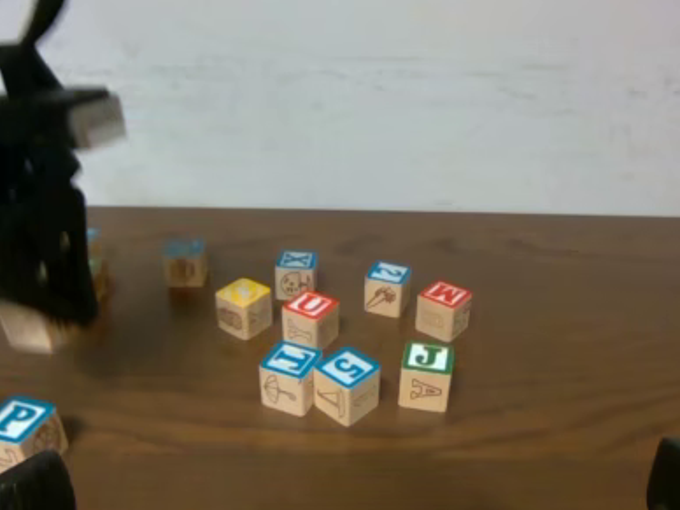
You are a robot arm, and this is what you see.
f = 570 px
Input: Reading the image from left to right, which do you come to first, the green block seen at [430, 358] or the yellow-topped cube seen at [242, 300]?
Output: The yellow-topped cube.
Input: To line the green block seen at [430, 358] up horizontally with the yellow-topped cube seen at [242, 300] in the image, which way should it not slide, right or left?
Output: Right.
